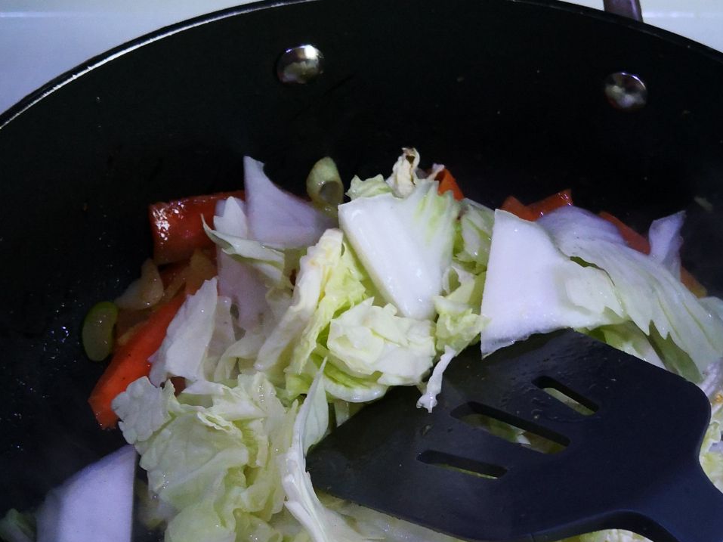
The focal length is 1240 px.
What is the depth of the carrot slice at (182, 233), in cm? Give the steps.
Endpoints: (148, 214), (214, 214)
True span ≈ 1.9 cm
Span in pixels = 214 - 148 = 66 px
Distance = focal length * true span / span in pixels = 1240 * 1.9 / 66 = 35.7 cm
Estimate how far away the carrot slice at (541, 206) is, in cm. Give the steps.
Endpoints: (498, 209), (572, 200)
True span ≈ 2.1 cm
Span in pixels = sqrt((572 - 498)^2 + (209 - 200)^2) = 75 px
Distance = focal length * true span / span in pixels = 1240 * 2.1 / 75 = 34.7 cm
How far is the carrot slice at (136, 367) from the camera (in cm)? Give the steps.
Endpoints: (181, 290), (100, 425)
True span ≈ 4.4 cm
Span in pixels = sqrt((181 - 100)^2 + (425 - 290)^2) = 157 px
Distance = focal length * true span / span in pixels = 1240 * 4.4 / 157 = 34.8 cm
